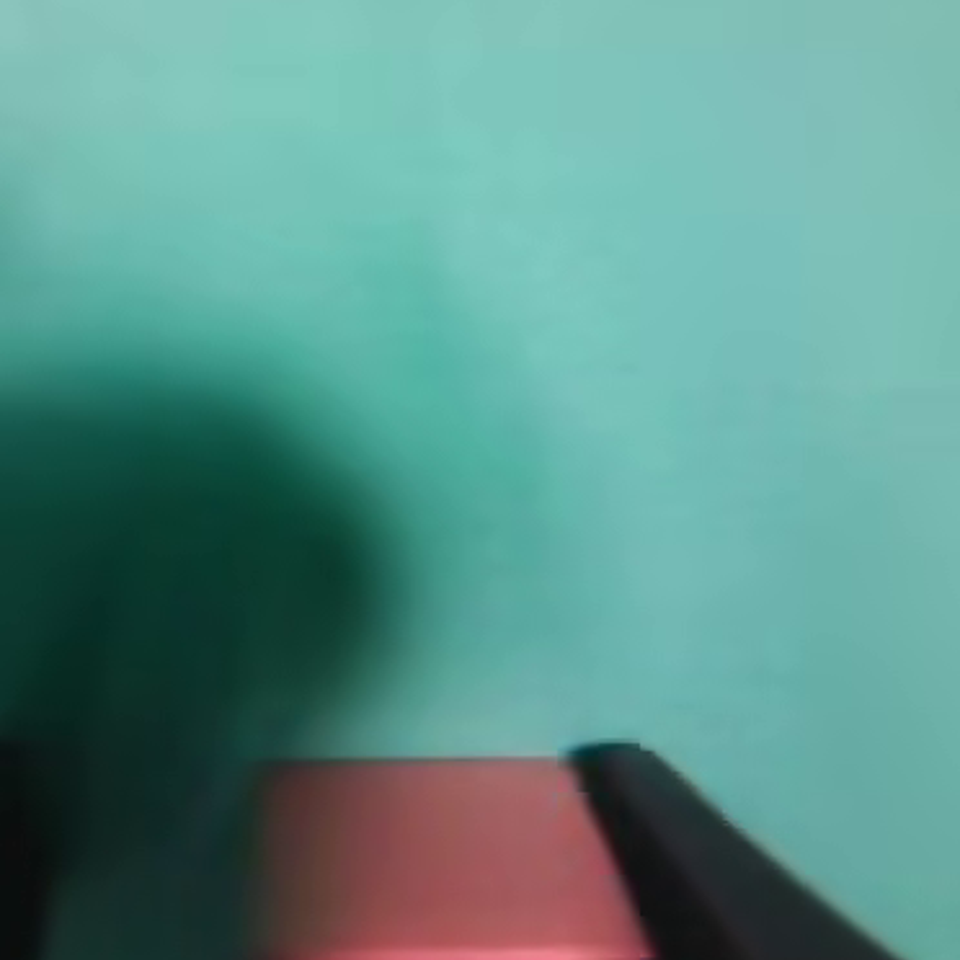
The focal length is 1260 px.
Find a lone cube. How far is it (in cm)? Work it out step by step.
Pixel: (445, 930)
Edges: (256, 940), (643, 940)
Apparent span = 643 − 256 = 387 px
Physical span ≈ 2.9 cm
Depth = focal length × physical span ÷ apparent span = 1260 × 2.9 ÷ 387 = 9.4 cm
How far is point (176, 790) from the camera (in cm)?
12.2
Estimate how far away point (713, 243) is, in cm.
10.9
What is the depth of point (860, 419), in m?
0.113
